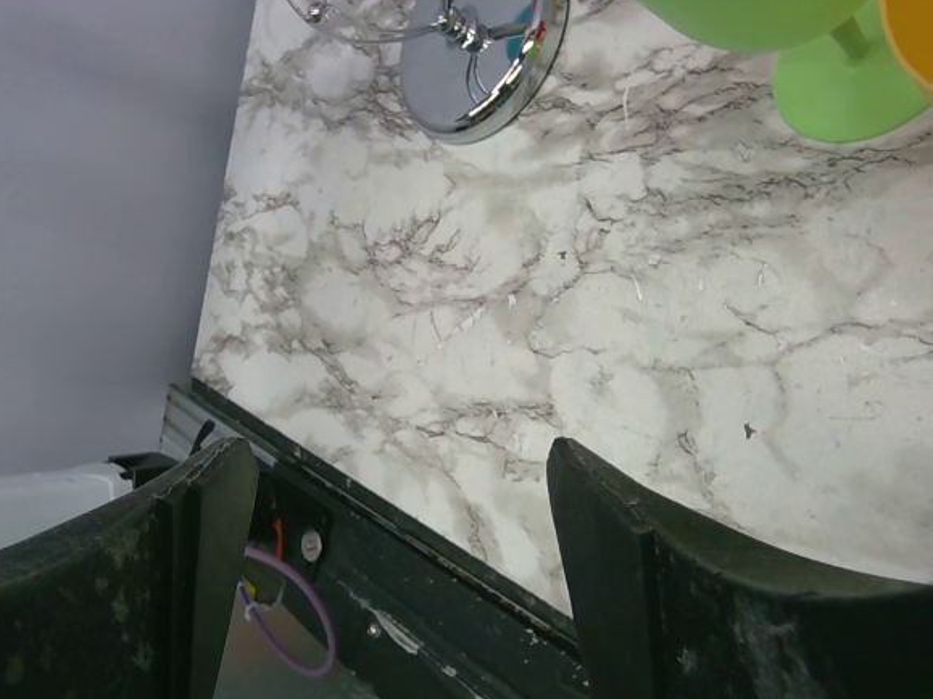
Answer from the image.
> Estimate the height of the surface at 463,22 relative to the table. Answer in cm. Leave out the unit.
3.0
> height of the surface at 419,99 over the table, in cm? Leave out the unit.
2.2
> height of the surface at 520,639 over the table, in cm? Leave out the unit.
0.0
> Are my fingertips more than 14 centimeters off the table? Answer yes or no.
Yes.
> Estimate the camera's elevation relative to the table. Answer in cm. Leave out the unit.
33.1
